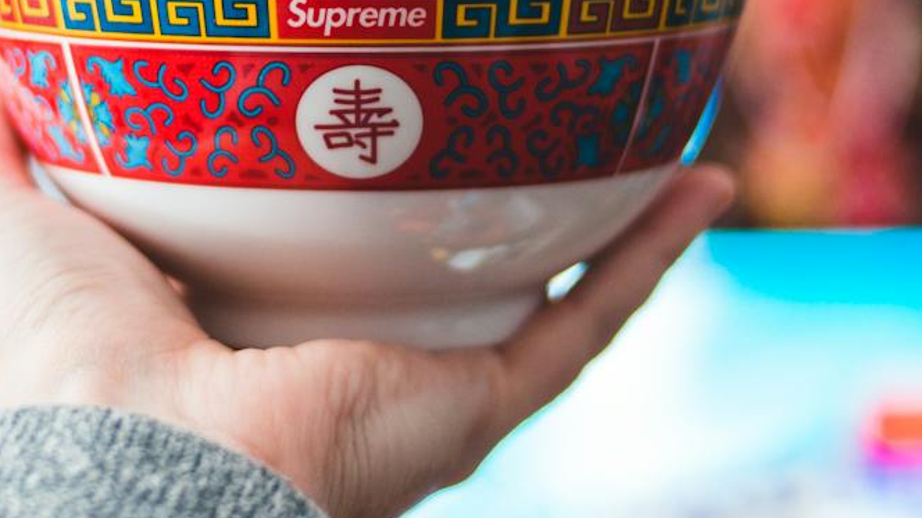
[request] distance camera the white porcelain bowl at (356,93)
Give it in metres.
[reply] Its depth is about 0.45 m.
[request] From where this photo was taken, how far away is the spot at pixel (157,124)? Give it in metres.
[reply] Depth: 0.46 m.
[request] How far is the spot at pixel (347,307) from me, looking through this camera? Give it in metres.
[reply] Estimated at 0.47 m.
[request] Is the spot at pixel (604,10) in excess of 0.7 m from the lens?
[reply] Nope.
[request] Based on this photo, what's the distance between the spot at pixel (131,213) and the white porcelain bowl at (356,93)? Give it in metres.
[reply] Somewhere around 0.05 m.
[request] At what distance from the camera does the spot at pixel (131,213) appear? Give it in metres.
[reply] Close to 0.47 m.
